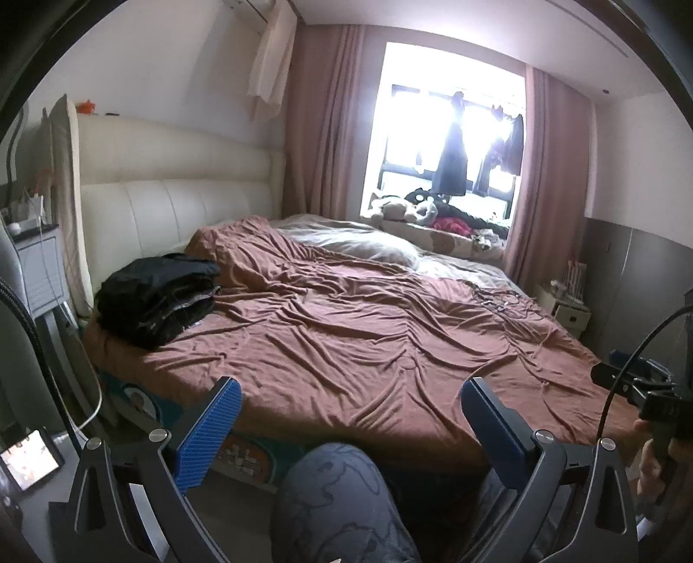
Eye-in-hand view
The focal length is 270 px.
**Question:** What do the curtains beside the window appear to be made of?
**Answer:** The curtains appear to be made of fabric.

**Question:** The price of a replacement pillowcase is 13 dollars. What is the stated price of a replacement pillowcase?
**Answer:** The stated price of a replacement pillowcase is 13 dollars.

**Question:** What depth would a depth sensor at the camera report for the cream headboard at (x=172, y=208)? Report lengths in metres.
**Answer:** 0.87

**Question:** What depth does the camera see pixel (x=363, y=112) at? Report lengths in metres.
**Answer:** 1.59

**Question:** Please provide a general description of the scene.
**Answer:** The photograph shows a bedroom with a large bed covered by a rumpled reddish-brown sheet, with a folded black item resting near its padded, cream-coloured headboard. Pink curtains frame a bright window where dark garments are hanging, and soft items are piled on the sill. Gripper jaws with blue pads and a person's knee are visible in the foreground.

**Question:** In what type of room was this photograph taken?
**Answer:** A bedroom.

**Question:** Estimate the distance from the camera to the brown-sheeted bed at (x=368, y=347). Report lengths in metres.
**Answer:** 0.66

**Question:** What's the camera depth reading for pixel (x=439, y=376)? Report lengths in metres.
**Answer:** 0.58

